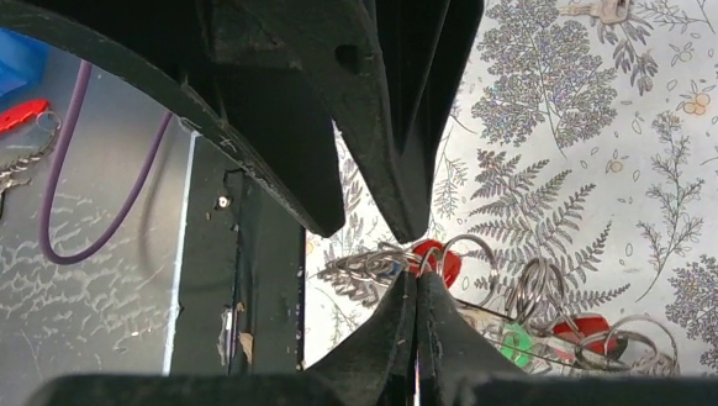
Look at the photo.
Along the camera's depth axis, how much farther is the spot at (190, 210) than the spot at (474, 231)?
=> The additional distance from the camera to the spot at (190, 210), beyond the spot at (474, 231), is 13.1 centimeters.
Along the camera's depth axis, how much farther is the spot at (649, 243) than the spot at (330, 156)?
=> The additional distance from the camera to the spot at (649, 243), beyond the spot at (330, 156), is 12.9 centimeters.
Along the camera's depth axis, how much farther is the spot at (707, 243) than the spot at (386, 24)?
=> The additional distance from the camera to the spot at (707, 243), beyond the spot at (386, 24), is 16.1 centimeters.
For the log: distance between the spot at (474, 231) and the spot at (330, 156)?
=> The distance of the spot at (474, 231) from the spot at (330, 156) is about 21.1 centimeters.
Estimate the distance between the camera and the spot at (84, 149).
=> The photo places the spot at (84, 149) at a depth of 61.5 centimeters.
